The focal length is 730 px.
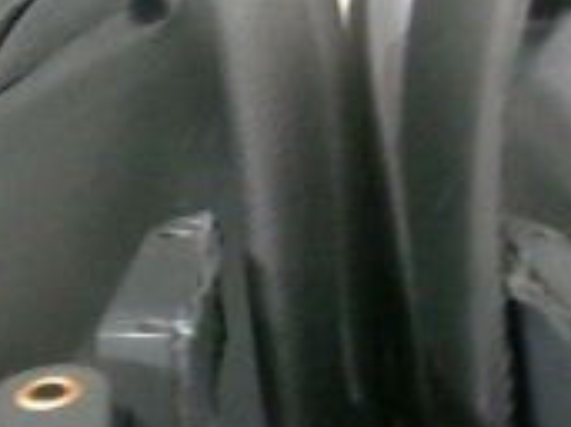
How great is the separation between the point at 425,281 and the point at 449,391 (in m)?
0.014

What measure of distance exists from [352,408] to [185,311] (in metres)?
0.025

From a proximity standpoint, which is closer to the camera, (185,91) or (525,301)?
(525,301)

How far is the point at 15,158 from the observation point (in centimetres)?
16.8

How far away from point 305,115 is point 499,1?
28 millimetres

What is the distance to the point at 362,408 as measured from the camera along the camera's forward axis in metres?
0.088

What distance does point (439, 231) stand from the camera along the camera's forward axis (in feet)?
0.292

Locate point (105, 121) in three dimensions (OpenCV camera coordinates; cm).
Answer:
(-4.1, -2.1, 16.6)

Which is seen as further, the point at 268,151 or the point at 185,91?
the point at 185,91

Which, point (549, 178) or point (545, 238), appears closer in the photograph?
point (545, 238)

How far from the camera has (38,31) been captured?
0.176m

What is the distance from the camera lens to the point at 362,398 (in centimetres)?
8.9

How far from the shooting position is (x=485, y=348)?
0.269 ft

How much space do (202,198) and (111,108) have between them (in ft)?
0.120

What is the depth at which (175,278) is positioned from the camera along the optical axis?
0.084m

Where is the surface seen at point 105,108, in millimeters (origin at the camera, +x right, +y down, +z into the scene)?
(-41, -24, 167)

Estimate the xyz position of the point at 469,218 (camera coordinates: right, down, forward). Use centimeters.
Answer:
(2.2, 0.1, 8.6)

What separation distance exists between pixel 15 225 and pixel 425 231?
104 millimetres

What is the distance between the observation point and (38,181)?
0.165 metres

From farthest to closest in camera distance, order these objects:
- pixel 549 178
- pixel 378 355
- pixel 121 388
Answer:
pixel 549 178
pixel 378 355
pixel 121 388

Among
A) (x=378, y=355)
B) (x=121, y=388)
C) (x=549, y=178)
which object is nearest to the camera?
(x=121, y=388)

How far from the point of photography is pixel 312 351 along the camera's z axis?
0.084 meters

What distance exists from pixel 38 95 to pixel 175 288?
0.109m
